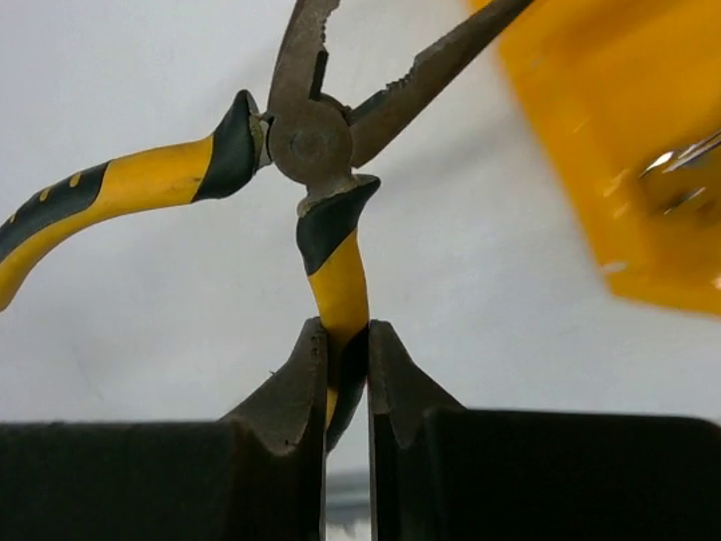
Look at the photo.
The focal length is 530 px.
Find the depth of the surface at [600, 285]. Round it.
26 centimetres.
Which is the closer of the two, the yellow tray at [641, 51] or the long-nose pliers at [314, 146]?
The long-nose pliers.
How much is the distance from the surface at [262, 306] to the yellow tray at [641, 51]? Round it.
26 centimetres.
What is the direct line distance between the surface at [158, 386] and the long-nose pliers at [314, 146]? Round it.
39 centimetres.
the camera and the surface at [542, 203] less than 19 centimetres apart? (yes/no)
No.
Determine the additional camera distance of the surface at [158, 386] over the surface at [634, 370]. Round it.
18 centimetres.
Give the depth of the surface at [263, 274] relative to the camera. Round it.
35 centimetres.
